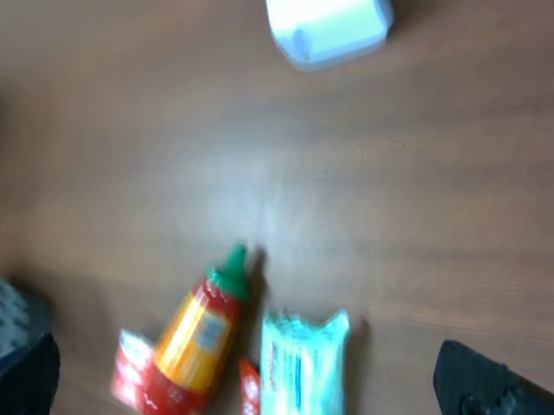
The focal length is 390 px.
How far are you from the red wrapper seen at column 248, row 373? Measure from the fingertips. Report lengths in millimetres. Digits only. 288
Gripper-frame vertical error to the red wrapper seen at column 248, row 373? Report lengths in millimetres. 211 down
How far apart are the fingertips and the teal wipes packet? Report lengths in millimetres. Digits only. 228
